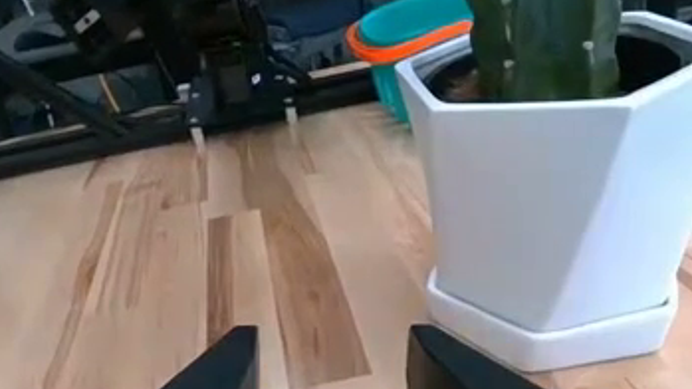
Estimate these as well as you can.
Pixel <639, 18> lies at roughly 34.2 cm from the camera.
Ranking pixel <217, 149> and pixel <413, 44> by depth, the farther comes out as pixel <217, 149>.
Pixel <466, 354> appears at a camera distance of 9.4 cm.
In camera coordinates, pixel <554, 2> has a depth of 27.9 cm.
